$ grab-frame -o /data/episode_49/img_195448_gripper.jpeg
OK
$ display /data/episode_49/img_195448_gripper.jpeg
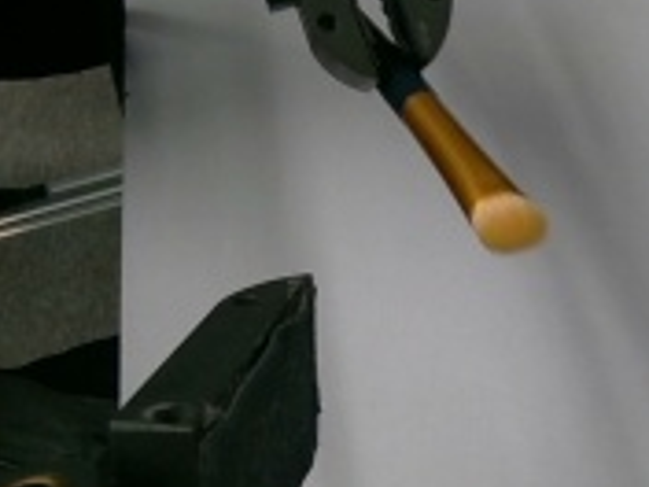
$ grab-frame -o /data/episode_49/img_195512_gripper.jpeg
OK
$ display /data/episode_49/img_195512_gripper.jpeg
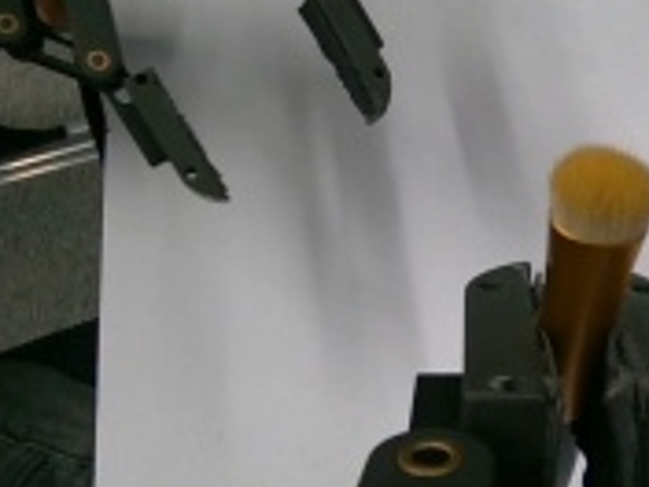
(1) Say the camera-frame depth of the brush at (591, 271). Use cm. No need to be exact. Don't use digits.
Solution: eight centimetres
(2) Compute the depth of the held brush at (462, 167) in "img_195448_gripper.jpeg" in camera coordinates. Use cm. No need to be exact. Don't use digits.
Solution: eleven centimetres
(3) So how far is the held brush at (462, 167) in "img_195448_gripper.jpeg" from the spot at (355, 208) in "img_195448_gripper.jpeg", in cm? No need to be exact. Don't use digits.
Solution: sixteen centimetres
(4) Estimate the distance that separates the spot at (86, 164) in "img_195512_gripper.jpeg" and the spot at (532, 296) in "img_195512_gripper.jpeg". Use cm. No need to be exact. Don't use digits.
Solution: one hundred twenty-four centimetres
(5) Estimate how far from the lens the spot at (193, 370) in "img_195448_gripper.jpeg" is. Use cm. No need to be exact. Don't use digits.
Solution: eight centimetres
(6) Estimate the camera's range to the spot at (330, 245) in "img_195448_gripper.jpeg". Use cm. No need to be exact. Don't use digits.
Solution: twenty-seven centimetres
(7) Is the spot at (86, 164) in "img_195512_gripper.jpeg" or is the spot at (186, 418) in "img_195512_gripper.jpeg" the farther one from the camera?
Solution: the spot at (86, 164) in "img_195512_gripper.jpeg"
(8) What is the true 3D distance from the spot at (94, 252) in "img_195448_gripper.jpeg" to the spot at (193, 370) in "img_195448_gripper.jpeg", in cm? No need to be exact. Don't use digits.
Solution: one hundred fourteen centimetres
